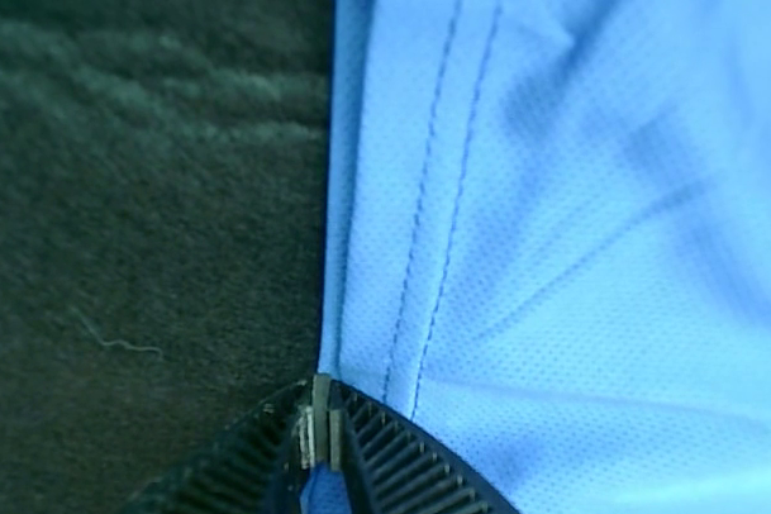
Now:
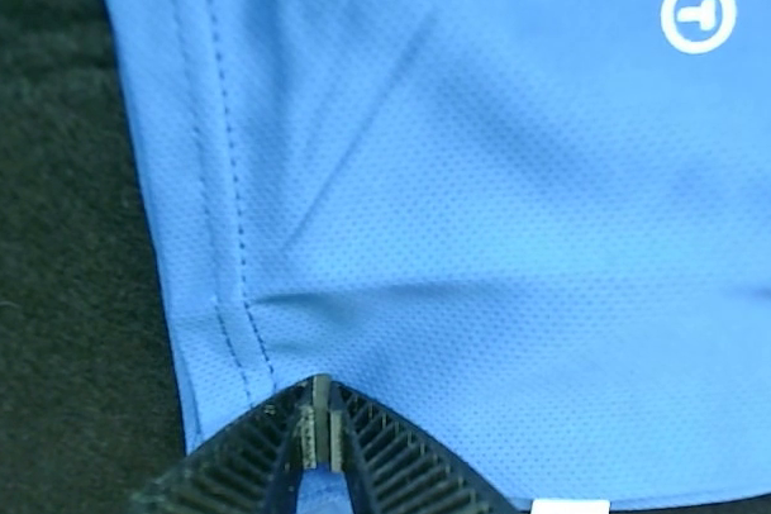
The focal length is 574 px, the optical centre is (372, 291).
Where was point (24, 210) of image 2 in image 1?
[185, 259]
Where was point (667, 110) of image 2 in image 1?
out of view
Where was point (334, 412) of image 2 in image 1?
on the gripper
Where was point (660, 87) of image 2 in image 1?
out of view
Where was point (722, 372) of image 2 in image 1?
out of view
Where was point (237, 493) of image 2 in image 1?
on the gripper
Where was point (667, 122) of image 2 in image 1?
out of view
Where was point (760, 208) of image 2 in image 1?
out of view
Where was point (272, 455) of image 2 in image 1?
on the gripper
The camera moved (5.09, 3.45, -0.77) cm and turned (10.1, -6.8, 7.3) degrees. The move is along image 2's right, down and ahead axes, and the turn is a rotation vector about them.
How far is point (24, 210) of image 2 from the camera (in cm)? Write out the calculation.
In image 1: (185, 259)
Lens distortion: small
Corrected for the turn = (185, 259) rotated by (-10.1, 6.8, -7.3) degrees = (260, 379)
Parallax in x = 260 − 24 = 236 px
Pixels from centre = 260 − 372 = -112 px
Depth = (focal length × move right − pixels from centre × move ahead) / parallax = (574 × 5.09 − (-112) × (-0.77)) / 236 = (2921.66 − 86.24) / 236 = 2835.42 / 236 = 12.0 cm
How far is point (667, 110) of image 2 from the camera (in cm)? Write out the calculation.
In image 1: out of view, so can't triangulate
Depth by eye ≈ 10.5 cm
